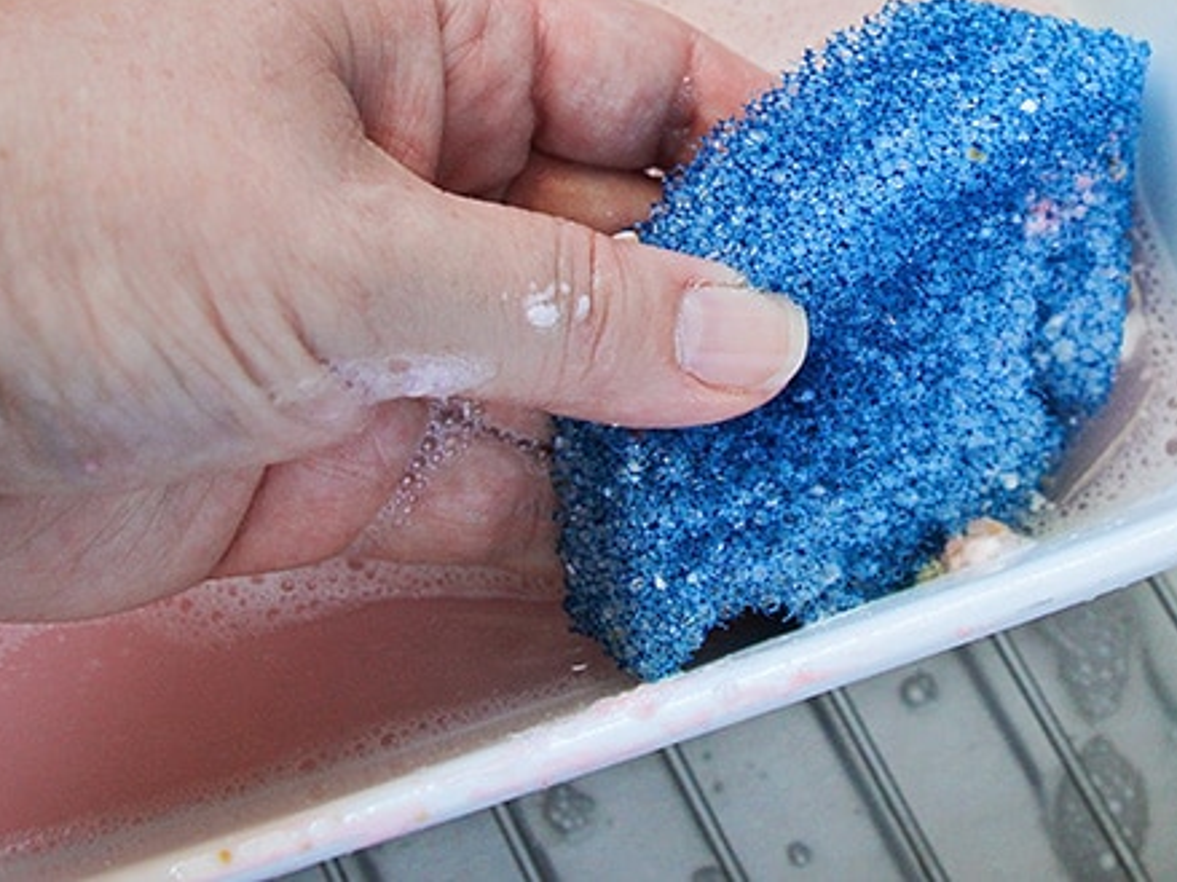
the blue scrubbing sponge near (904, 320) depth:
330 millimetres
